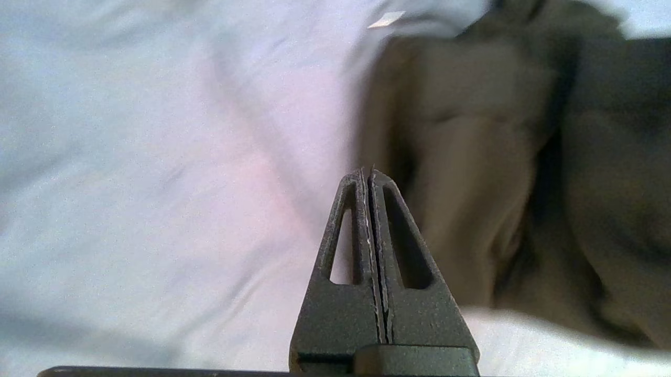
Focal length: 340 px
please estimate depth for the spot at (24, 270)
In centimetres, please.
25.2 centimetres
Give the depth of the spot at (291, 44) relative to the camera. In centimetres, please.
29.5 centimetres
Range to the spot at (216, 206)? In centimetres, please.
29.2 centimetres
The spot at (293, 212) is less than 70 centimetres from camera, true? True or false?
true
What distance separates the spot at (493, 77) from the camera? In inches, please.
13.4 inches
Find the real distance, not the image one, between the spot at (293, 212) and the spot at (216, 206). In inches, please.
2.7 inches
